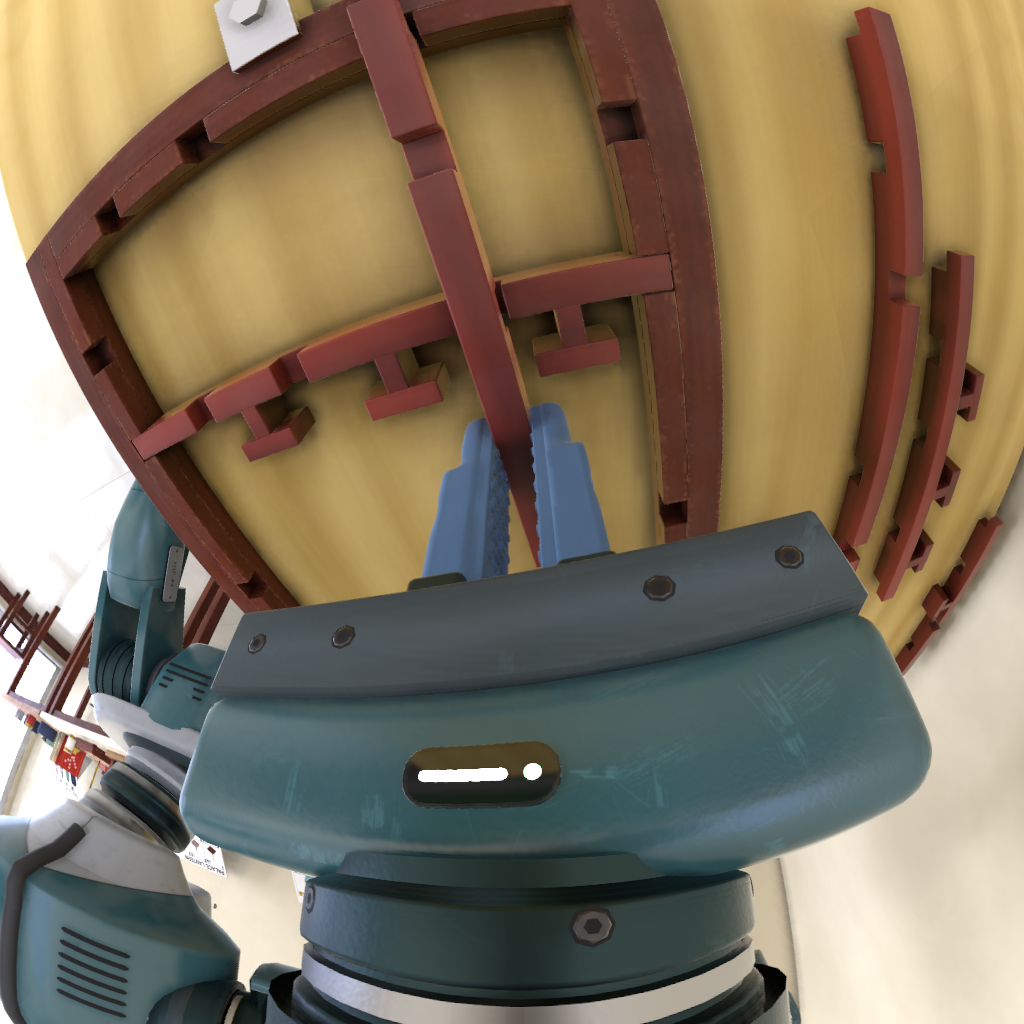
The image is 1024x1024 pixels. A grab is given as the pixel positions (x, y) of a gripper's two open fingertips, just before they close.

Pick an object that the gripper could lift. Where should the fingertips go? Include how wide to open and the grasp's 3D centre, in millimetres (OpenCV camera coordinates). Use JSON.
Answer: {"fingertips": [[901, 459], [959, 440]], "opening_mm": 56, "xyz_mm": [241, -36, 168]}

